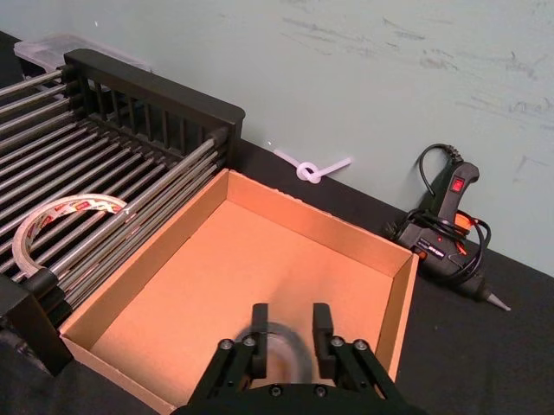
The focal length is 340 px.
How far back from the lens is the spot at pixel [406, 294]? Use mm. It's 269 millimeters away.
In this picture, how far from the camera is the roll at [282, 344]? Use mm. Depth: 260 millimeters.
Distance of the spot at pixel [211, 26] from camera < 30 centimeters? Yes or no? no
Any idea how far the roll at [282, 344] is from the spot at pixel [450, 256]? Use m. ~0.176 meters
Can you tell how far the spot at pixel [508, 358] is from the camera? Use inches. That's 11.2 inches.
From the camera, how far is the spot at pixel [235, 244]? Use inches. 12.8 inches or so.
